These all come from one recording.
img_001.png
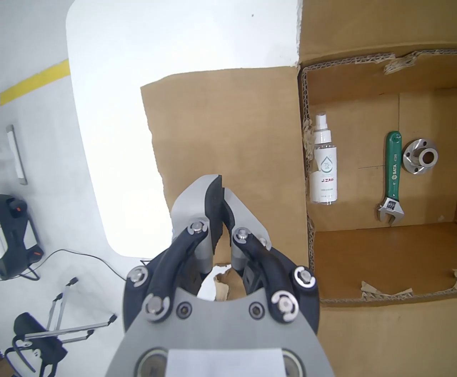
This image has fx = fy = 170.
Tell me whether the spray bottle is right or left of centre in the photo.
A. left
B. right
B. right

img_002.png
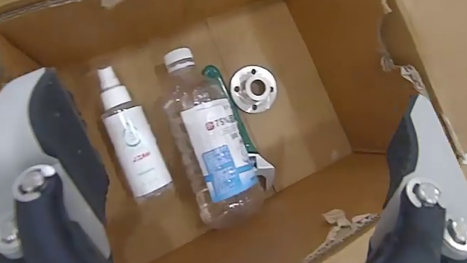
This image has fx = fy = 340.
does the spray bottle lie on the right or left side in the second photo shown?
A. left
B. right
A. left

